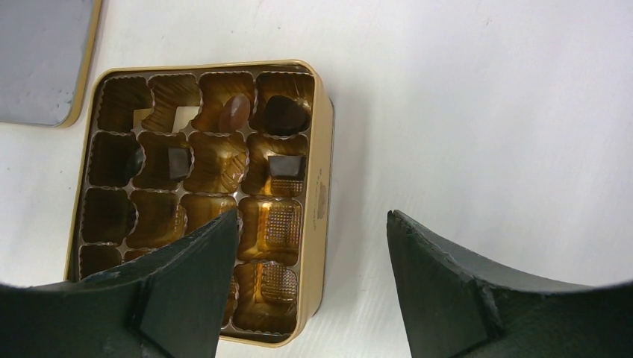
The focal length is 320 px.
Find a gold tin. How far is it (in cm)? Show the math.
Location: (157, 104)
Opposite edges: (80, 180), (327, 208)
Apparent span = √((327 - 80)² + (208 - 180)²) = 249 px
Physical span ≈ 18.1 cm
Distance = focal length × physical span / apparent span = 320 × 18.1 / 249 = 23.3 cm
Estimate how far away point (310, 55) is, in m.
0.265
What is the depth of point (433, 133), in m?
0.234
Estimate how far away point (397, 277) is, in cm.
12.9
